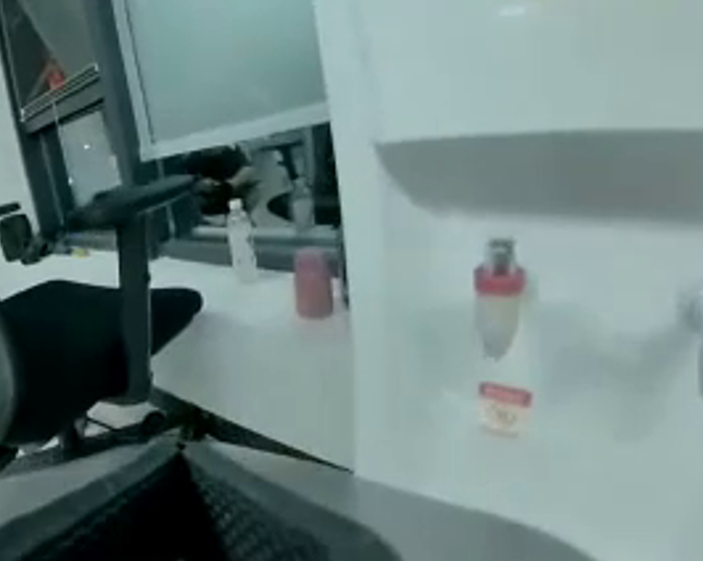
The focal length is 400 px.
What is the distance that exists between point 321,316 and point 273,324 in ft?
0.317

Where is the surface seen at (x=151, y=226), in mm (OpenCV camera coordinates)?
(-662, -181, 1223)

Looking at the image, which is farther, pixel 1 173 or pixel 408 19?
pixel 1 173

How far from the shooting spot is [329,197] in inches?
47.67

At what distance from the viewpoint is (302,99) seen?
924 mm

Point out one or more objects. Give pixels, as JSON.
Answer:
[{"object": "white water dispenser", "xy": [617, 422]}]

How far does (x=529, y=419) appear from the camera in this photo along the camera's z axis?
265 millimetres

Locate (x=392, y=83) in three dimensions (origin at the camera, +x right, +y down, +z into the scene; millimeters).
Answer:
(25, -98, 197)

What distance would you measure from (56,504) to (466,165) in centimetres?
21.6

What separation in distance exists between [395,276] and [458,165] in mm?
75

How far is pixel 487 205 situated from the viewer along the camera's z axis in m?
0.232

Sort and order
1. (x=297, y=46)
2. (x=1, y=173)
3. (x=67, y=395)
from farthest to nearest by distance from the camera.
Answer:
(x=1, y=173), (x=297, y=46), (x=67, y=395)

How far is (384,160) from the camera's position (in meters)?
0.224

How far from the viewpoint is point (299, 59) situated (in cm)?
87.9

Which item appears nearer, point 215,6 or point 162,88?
point 215,6

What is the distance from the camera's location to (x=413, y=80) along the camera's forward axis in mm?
192

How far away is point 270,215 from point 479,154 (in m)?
1.103

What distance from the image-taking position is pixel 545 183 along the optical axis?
0.206 meters
